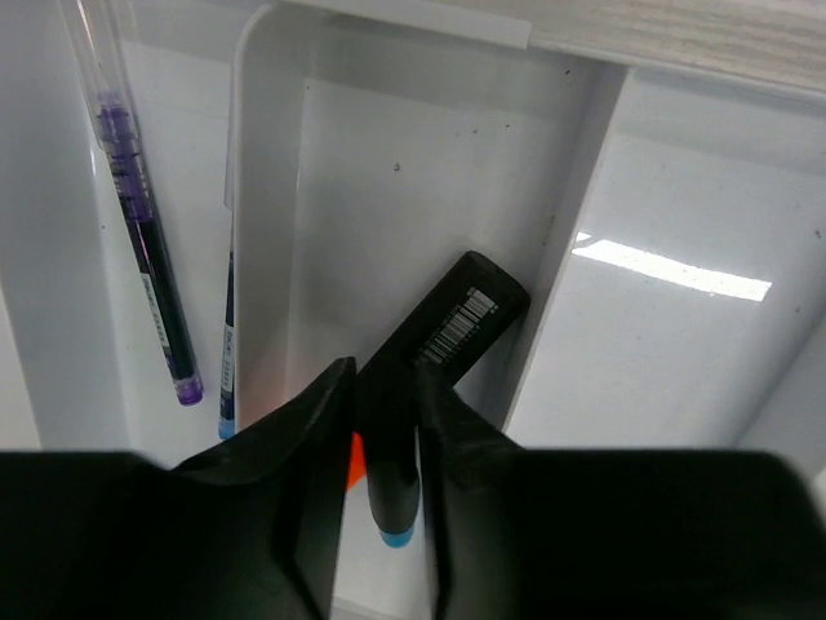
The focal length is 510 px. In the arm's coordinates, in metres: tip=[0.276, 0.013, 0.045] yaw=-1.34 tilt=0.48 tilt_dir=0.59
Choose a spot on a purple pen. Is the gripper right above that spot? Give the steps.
Purple pen: pixel (116, 142)
Spot straight below the gripper: (391, 356)
Offset right in the picture: about -0.090 m
Offset up in the picture: about 0.061 m
Picture right, in the arm's axes = (cos(yaw), sin(yaw)) = (cos(-1.34), sin(-1.34)) = (0.229, -0.973)
Picture up, in the arm's axes = (-sin(yaw), cos(yaw)) = (0.973, 0.229)
Move = offset right * picture right + offset up * picture up = -0.090 * (0.229, -0.973) + 0.061 * (0.973, 0.229) = (0.039, 0.102) m
Goal = tip + move = (0.276, 0.013) + (0.039, 0.102) = (0.315, 0.115) m
Length of the move = sqrt(0.039^2 + 0.102^2) = 0.109 m
Lined up (within 0.02 m)? 0.109 >= 0.02, so no
